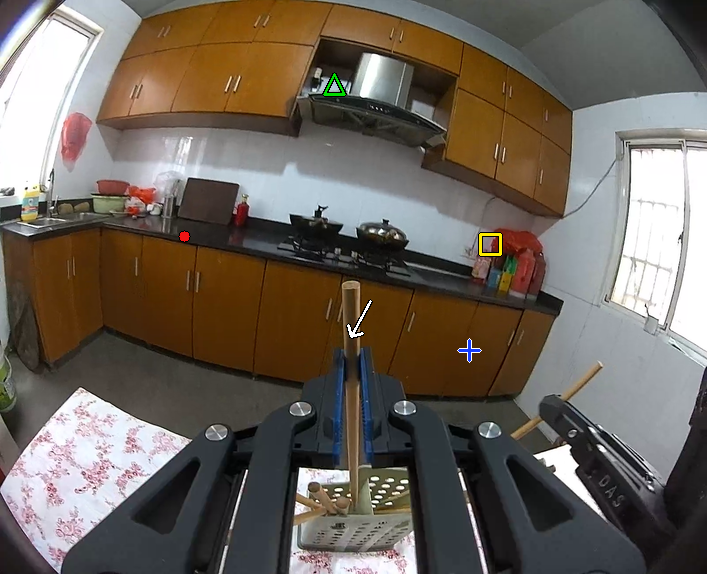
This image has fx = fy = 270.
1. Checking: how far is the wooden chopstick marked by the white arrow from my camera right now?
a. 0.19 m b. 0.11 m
b
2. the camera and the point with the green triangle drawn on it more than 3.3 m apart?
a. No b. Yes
a
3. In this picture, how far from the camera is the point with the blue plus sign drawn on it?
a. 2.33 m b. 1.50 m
b
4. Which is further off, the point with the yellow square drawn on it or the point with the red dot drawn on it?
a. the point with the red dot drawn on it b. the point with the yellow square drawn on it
b
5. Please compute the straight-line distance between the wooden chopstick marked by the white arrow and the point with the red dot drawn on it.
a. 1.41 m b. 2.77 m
a
